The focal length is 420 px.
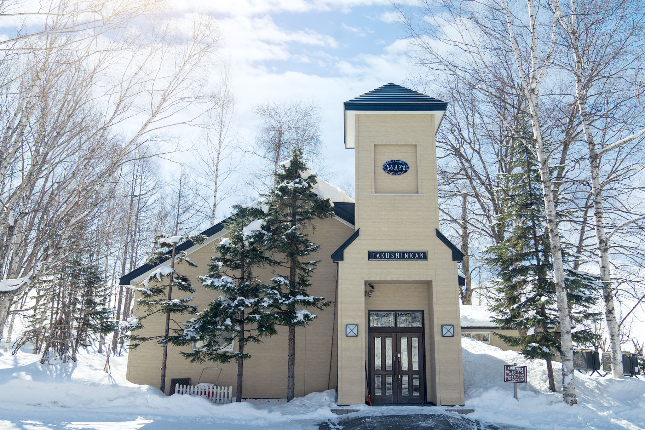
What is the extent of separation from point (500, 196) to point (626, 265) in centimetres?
485

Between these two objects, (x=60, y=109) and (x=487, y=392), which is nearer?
(x=60, y=109)

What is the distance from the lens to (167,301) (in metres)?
12.4

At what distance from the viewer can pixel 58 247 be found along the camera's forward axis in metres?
8.86

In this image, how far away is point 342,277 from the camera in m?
12.8

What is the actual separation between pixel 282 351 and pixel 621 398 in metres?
10.1

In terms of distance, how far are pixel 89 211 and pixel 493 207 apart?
762 inches

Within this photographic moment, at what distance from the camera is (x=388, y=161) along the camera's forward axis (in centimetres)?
1398

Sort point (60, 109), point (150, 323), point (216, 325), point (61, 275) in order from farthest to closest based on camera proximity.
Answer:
point (61, 275) > point (150, 323) > point (216, 325) > point (60, 109)

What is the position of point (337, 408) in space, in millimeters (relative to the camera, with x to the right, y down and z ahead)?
(415, 5297, 11633)

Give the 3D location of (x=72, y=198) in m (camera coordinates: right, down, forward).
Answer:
(-5.11, -0.34, 8.66)

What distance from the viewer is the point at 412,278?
12758 mm

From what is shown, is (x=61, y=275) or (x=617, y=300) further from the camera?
(x=61, y=275)

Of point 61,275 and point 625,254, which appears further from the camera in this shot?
point 61,275

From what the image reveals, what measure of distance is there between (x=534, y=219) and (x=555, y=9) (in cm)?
629

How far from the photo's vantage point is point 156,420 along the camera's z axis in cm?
1056

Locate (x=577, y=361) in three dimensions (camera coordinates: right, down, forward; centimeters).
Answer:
(940, 541, 1564)

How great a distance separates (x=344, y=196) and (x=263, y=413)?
32.9 feet

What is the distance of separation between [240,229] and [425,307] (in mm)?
6353

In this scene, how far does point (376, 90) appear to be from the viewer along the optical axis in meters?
15.3

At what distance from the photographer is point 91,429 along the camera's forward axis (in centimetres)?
928

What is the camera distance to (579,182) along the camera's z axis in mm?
14641

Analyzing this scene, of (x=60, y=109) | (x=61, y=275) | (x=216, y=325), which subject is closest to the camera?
(x=60, y=109)
